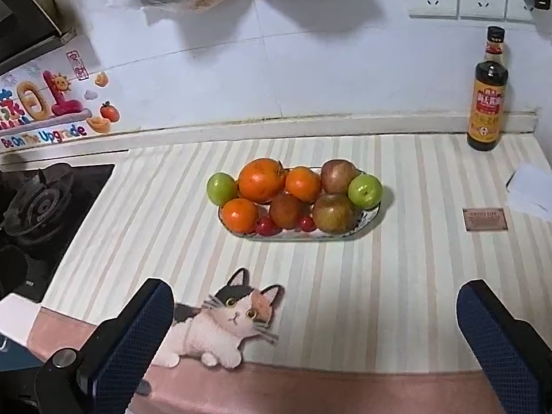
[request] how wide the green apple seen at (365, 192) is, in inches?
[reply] 2.1 inches.
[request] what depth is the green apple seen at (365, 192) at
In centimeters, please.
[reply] 52.8 centimeters.
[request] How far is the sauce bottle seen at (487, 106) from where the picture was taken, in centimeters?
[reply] 57.2 centimeters.
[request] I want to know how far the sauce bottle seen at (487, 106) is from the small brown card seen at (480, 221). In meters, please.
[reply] 0.206 meters.
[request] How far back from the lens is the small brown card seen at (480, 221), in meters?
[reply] 0.531 meters.
